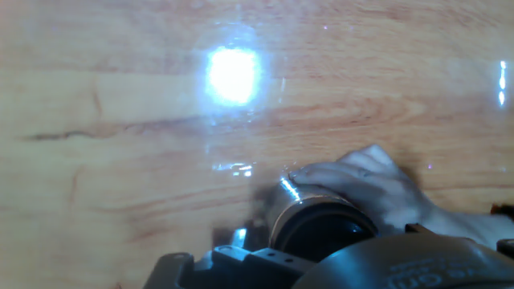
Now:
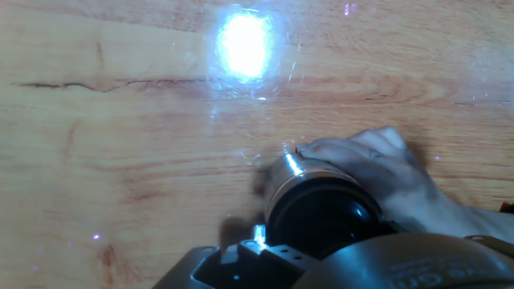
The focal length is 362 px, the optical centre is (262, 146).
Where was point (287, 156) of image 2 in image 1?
[283, 183]
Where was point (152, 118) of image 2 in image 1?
[151, 158]
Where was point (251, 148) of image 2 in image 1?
[248, 178]
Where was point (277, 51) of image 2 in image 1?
[264, 85]
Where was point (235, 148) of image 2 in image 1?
[233, 180]
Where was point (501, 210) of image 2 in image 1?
[492, 212]
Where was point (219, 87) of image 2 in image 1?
[213, 123]
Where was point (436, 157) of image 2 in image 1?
[423, 170]
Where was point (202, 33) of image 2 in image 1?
[192, 75]
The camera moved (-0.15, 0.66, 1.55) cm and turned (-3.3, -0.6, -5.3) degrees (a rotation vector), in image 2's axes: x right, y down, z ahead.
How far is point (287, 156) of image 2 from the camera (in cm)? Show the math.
Same point in image 1: (283, 183)
Lens distortion: small
With the camera's turn undone = (283, 183) rotated by (3.3, 0.6, 5.3) degrees = (284, 164)
Shift in y = 164 - 156 = 8 px, too small to triangulate
Estimated depth ≈ 29.1 cm
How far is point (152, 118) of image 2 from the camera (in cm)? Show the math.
Same point in image 1: (151, 158)
Lens distortion: small
With the camera's turn undone = (151, 158) rotated by (3.3, 0.6, 5.3) degrees = (155, 127)
Shift in y = 127 - 118 = 9 px, too small to triangulate
Estimated depth ≈ 29.6 cm
